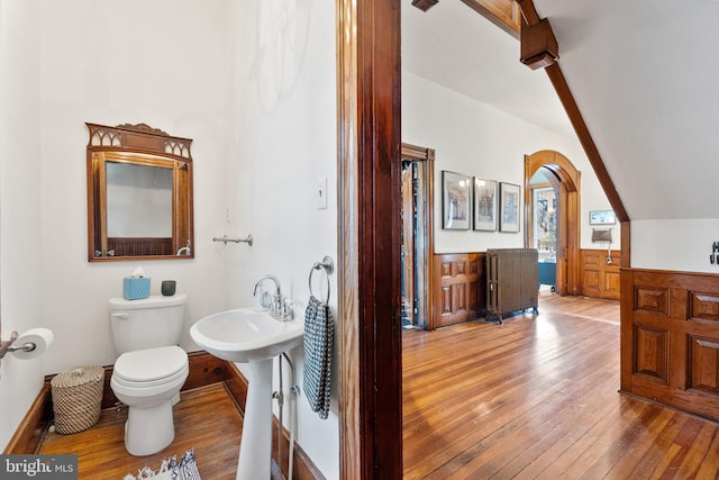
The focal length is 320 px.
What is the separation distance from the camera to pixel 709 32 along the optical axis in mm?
1346

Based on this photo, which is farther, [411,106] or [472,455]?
[411,106]

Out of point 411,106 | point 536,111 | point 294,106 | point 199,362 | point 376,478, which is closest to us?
point 376,478

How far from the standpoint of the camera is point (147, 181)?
2.40 meters

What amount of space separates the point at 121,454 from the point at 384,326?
1.73 meters

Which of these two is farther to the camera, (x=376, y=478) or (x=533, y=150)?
(x=533, y=150)

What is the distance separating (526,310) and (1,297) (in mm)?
5291

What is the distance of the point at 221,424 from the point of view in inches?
78.5

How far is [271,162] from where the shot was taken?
1.78 metres

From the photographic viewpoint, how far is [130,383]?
1.64 metres

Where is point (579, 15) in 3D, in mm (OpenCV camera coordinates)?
(1123, -1149, 1643)

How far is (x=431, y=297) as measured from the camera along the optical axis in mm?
3760

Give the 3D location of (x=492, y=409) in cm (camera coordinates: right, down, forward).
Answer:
(84, 107, 203)

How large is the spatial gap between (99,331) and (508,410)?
278 cm

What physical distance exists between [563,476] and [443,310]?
2.43m

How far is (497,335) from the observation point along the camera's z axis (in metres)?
3.59

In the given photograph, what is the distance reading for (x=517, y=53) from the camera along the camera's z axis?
125 inches

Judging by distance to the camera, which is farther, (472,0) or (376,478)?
(472,0)

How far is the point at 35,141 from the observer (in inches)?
75.2

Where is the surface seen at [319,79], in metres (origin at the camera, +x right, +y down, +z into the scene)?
(-0.16, -0.64, 1.29)

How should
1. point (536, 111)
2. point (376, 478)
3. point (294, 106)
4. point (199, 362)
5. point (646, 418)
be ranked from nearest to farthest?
point (376, 478)
point (294, 106)
point (646, 418)
point (199, 362)
point (536, 111)

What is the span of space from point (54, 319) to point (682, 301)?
3969mm

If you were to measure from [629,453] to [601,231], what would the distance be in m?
5.09
